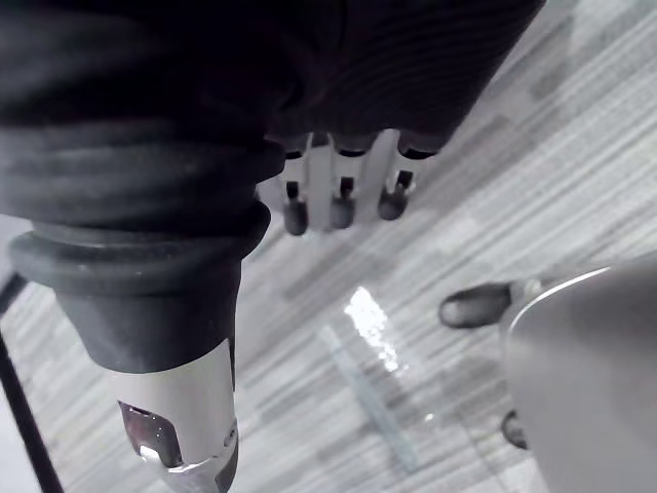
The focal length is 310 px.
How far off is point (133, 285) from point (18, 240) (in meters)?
0.088

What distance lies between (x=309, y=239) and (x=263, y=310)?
7.16 inches

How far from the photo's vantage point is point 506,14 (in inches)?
3.61

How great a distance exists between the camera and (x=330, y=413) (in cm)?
60.8

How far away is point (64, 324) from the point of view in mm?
907

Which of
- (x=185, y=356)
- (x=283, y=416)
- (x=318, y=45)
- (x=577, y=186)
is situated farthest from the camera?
(x=283, y=416)

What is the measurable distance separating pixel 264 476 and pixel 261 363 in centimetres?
23.6

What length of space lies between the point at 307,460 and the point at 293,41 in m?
0.709

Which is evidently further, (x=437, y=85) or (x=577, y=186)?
(x=577, y=186)

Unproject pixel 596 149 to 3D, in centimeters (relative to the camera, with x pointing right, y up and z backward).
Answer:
(43.9, 17.4, -48.9)

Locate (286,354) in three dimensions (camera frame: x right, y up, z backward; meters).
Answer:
(-0.068, -0.198, -0.641)

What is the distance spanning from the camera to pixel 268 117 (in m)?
0.105

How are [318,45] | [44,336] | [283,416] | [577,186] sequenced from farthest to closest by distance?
[44,336]
[283,416]
[577,186]
[318,45]

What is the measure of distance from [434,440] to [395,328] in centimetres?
20.1

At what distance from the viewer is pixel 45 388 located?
936mm

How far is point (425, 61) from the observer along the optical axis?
0.094 m

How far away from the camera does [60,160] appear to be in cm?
11.8

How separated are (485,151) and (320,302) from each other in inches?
15.86

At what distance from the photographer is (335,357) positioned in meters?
0.606

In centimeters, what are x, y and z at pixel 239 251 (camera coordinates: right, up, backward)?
(-2.8, 0.3, -10.7)

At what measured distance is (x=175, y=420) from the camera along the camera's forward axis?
0.392 ft

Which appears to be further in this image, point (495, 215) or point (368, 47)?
point (495, 215)

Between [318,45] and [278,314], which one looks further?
[278,314]
